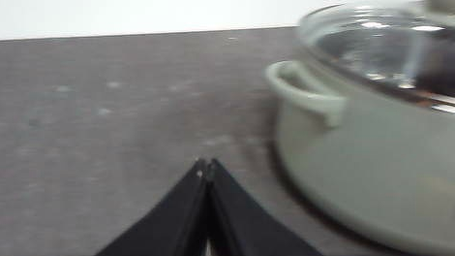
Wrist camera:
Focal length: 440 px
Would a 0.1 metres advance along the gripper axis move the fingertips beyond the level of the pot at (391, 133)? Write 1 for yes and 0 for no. 0
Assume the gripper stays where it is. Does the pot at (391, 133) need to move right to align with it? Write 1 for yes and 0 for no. 0
